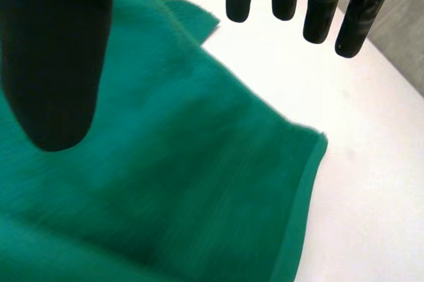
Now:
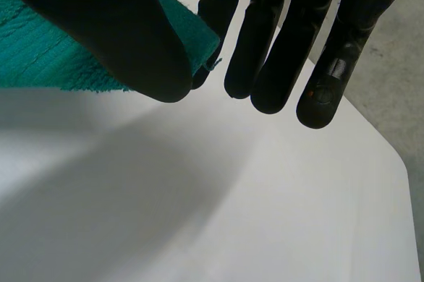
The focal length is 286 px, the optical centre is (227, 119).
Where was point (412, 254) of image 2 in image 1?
out of view
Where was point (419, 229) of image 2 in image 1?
out of view
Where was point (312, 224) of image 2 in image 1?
out of view
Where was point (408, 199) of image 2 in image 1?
out of view
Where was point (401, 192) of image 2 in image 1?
out of view
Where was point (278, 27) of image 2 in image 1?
out of view
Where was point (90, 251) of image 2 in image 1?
out of view
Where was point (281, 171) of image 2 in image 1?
out of view
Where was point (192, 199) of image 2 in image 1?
out of view
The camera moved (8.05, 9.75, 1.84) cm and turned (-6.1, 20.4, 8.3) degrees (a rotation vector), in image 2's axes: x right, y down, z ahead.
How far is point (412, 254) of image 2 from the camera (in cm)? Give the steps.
In image 1: out of view, so can't triangulate
Depth: about 40.4 cm
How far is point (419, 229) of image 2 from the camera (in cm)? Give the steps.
In image 1: out of view, so can't triangulate
Depth: about 69.4 cm
